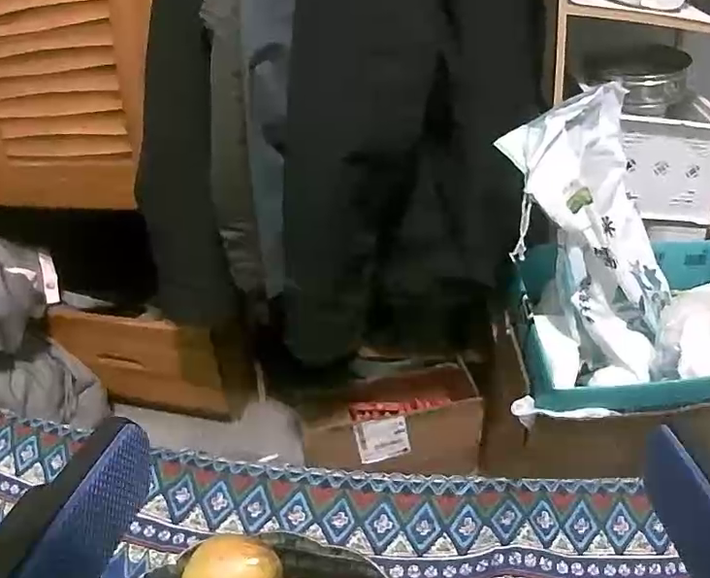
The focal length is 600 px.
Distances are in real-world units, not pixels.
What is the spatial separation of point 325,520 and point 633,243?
1.764 feet

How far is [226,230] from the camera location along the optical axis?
0.698 m

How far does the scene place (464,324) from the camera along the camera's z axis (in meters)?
0.992

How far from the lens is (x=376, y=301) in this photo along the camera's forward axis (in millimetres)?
816

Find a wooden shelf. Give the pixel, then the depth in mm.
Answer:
(644, 16), 701 mm

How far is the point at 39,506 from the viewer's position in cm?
8.1

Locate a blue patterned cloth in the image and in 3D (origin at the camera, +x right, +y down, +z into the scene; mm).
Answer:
(554, 573), at (151, 225, 410)

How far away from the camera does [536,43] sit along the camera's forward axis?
740 mm

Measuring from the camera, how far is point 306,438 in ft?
2.776

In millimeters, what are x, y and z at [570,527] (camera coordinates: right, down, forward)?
(175, 201, 444)

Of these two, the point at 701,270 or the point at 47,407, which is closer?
the point at 701,270

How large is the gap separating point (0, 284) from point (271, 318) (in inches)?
16.33

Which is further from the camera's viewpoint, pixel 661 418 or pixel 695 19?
pixel 695 19

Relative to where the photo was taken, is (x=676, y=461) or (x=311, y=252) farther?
(x=311, y=252)

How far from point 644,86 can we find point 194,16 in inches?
26.96

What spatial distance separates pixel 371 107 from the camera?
0.578 m

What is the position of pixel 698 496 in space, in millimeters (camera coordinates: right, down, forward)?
(56, 36, 83)

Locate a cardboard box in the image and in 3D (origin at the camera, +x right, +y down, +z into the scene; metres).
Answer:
(394, 428), at (0.055, 0.203, 0.847)

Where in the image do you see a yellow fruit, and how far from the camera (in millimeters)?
[232, 573], 378 millimeters

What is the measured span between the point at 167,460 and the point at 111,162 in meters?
0.441

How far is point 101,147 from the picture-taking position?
2.480 feet
